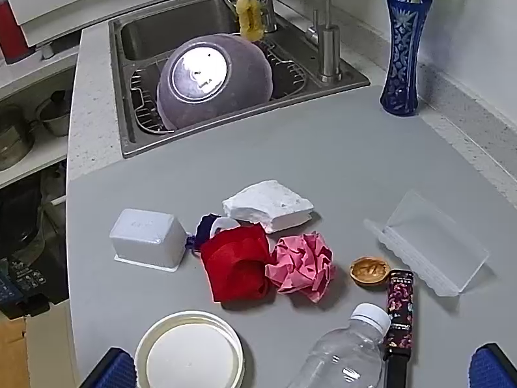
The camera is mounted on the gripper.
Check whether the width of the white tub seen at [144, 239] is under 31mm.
No
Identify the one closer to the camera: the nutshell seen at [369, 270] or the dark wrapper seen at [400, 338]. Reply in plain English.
Pretty sure it's the dark wrapper.
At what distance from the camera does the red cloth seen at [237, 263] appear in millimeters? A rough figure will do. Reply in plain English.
Approximately 332mm.
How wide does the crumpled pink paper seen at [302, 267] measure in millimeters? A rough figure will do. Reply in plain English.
The crumpled pink paper seen at [302, 267]: about 59mm.
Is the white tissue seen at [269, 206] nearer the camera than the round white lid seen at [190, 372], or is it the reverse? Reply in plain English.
The round white lid is nearer the lens.
